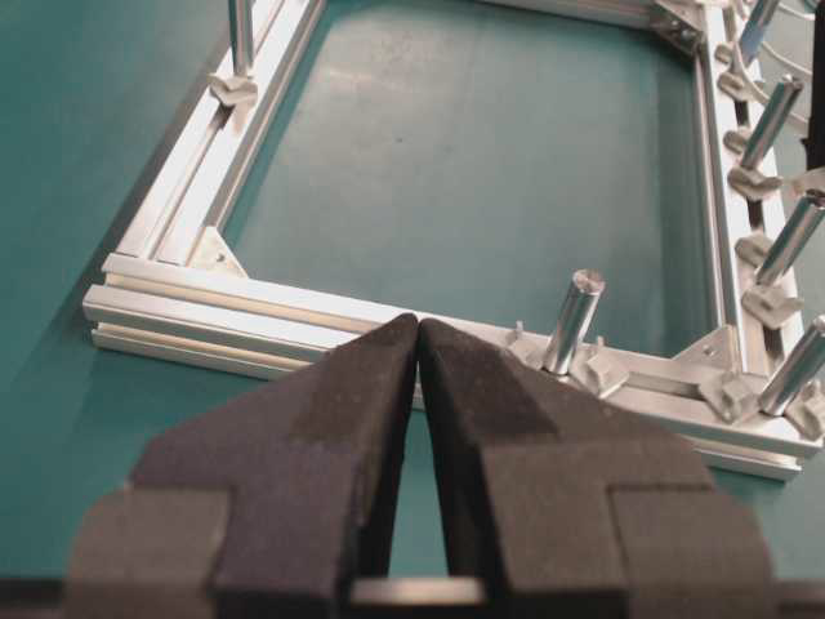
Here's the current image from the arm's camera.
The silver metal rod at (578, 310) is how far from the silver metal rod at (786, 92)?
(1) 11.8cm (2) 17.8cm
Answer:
(2)
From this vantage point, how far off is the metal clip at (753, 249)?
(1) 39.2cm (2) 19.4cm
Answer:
(1)
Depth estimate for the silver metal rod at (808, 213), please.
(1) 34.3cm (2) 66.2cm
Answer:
(1)
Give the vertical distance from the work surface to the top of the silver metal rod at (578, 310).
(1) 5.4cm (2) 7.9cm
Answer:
(2)
